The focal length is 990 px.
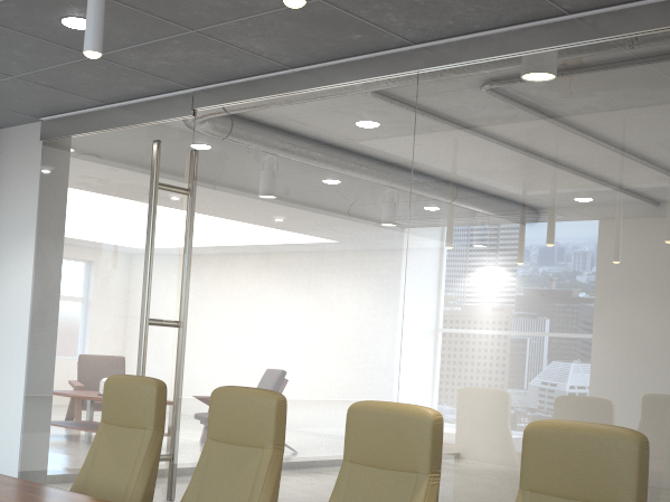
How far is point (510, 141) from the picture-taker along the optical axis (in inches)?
228

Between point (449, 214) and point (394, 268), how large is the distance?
0.49 metres

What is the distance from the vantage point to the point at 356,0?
5515 millimetres

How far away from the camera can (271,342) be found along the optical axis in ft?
22.1

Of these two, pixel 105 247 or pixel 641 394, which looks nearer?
pixel 641 394

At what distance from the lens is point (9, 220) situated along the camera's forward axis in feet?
29.5

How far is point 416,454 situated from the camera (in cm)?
380

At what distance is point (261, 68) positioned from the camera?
22.6 feet

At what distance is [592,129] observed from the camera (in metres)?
5.48

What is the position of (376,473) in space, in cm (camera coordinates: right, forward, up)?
(16, 390, -88)

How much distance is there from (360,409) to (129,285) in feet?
13.6

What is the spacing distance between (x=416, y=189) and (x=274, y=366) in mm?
1563

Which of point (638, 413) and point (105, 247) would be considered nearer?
point (638, 413)

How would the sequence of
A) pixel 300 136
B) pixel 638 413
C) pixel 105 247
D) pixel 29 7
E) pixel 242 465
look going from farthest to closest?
pixel 105 247
pixel 300 136
pixel 29 7
pixel 638 413
pixel 242 465

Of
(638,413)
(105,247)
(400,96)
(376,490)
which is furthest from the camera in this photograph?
(105,247)

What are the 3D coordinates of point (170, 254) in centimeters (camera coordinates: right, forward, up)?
(-125, 749, -2)

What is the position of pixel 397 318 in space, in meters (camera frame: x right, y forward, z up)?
(0.38, 6.11, -0.41)

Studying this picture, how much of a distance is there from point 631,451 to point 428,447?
2.57 feet

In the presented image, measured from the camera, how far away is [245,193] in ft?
23.2

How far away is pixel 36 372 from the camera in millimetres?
8420

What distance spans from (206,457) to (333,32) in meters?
2.82

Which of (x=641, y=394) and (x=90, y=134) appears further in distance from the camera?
(x=90, y=134)

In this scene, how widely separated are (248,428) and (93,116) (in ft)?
15.2
